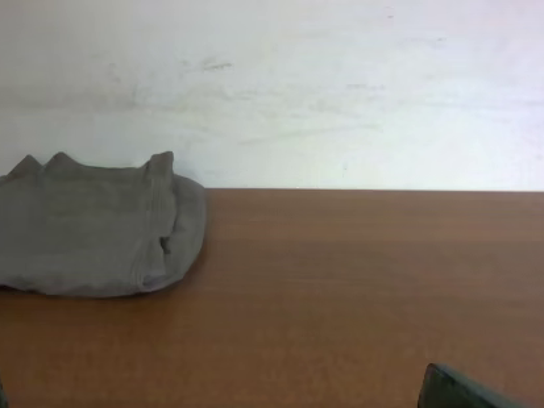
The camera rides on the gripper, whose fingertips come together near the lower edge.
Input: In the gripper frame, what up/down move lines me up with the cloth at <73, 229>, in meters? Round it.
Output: 0.13 down
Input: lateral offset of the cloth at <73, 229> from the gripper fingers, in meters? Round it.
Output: 0.16 left
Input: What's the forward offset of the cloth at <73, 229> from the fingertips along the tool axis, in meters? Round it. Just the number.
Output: 0.35
